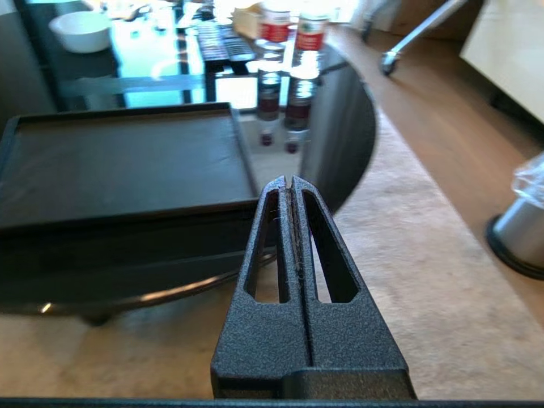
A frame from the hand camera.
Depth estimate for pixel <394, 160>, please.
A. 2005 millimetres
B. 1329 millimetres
B
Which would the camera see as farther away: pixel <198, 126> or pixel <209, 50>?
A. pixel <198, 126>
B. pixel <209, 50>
B
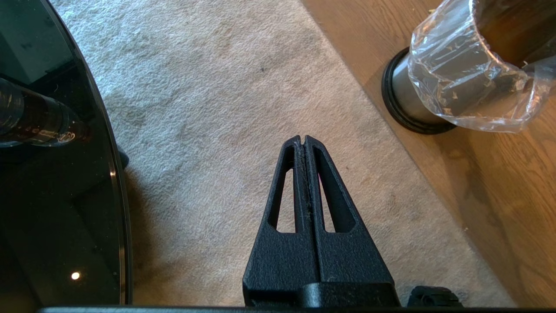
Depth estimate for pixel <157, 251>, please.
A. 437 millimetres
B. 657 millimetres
B
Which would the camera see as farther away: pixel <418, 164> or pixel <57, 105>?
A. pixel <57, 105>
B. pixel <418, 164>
B
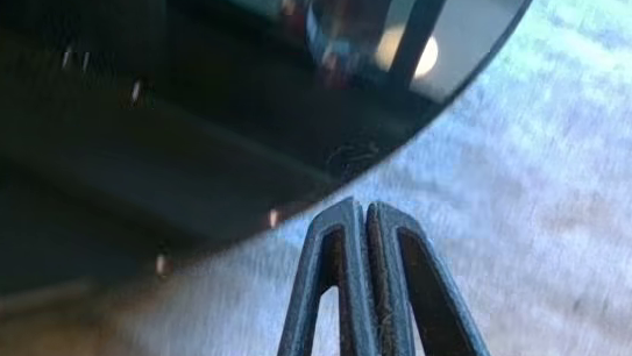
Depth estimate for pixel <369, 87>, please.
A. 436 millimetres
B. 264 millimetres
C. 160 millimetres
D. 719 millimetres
A
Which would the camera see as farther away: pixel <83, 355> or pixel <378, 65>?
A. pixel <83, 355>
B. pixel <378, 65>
A
